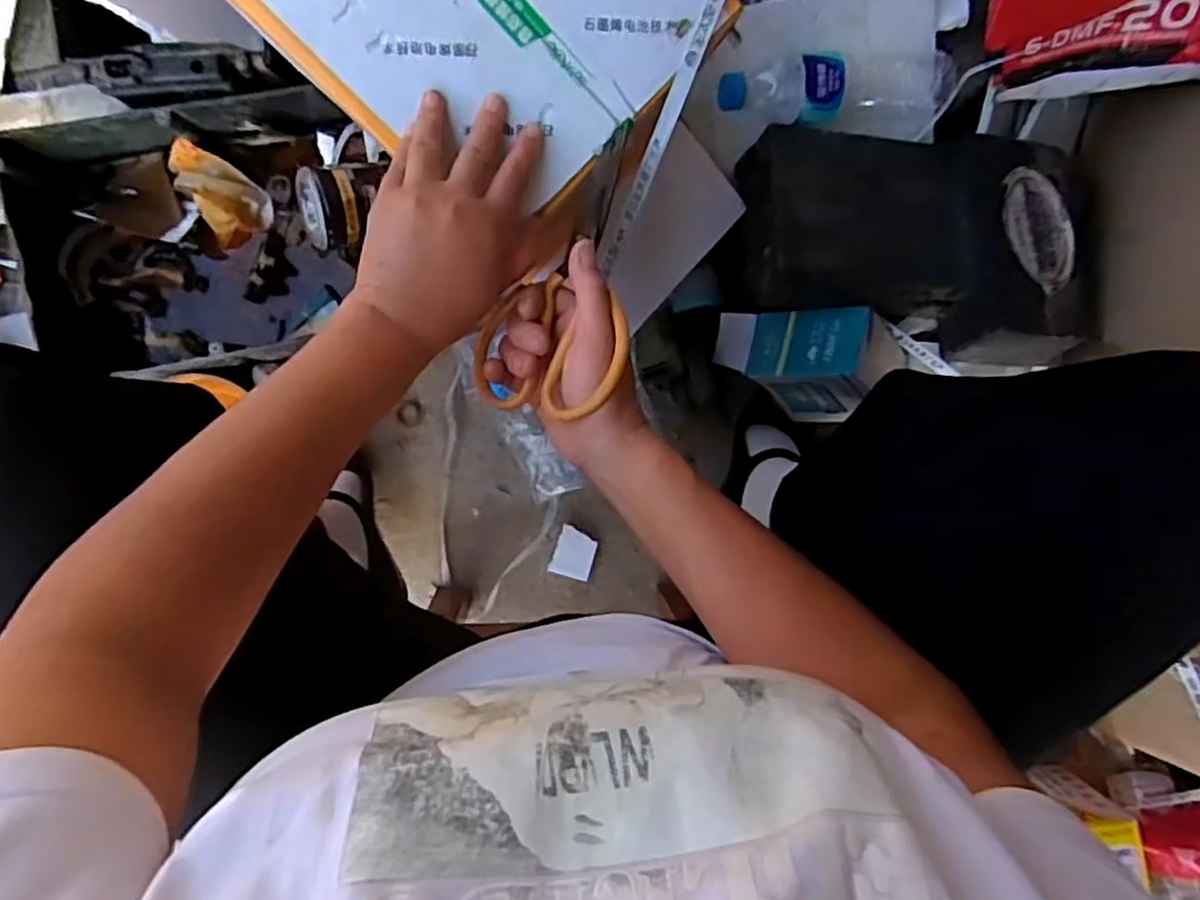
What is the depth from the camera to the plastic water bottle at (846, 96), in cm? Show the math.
Edges: (715, 94), (943, 97)
True size across the view ~ 22.2 cm
Size in pixels = sqrt((943 - 715)**2 + (97 - 94)**2) = 228 px
Focal length ~ 700 px
Depth = focal length * true size / size in pixels = 700 * 22.2 / 228 = 68.2 cm
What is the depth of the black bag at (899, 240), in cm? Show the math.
Edges: (714, 247), (1080, 266)
True size across the view ~ 36.2 cm
Size in pixels = sqrt((1080 - 714)**2 + (266 - 247)**2) = 366 px
Depth = focal length * true size / size in pixels = 700 * 36.2 / 366 = 69.2 cm
